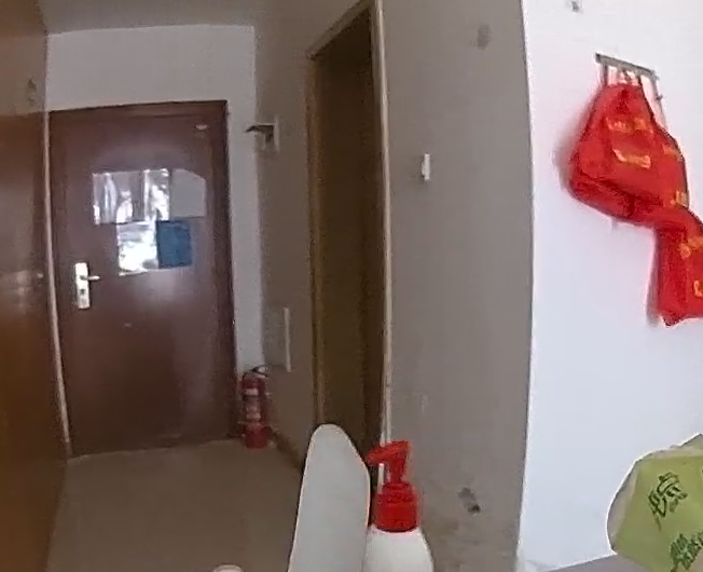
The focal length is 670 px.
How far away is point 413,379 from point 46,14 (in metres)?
2.80

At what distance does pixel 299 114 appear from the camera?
304.2cm

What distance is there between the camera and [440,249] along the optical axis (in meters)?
1.84

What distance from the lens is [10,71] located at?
2.20m

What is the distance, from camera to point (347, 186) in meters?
2.84

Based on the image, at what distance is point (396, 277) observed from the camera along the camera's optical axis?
2.13 m

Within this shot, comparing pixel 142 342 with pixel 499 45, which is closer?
pixel 499 45

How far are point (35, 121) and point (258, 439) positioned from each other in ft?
6.94

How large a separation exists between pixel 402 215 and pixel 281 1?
1.85m

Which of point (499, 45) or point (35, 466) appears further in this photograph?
point (35, 466)

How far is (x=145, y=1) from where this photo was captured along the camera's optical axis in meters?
3.25

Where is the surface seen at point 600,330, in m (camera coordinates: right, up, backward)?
(0.586, -0.078, -1.504)

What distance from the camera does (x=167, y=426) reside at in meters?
3.66

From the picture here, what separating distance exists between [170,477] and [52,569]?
1071mm

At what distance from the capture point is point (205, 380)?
3.74 meters

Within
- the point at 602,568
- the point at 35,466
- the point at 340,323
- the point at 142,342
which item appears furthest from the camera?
the point at 142,342

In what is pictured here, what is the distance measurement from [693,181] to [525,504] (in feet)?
3.18

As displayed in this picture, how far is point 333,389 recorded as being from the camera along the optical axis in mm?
2871

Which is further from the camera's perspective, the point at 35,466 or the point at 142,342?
the point at 142,342

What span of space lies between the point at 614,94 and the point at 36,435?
226.9 cm

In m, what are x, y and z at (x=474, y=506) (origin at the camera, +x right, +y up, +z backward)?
(0.330, -0.564, -1.651)

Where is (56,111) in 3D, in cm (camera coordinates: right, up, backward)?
(-159.5, 108.8, -344.1)

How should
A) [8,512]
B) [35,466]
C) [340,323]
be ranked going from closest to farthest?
1. [8,512]
2. [35,466]
3. [340,323]
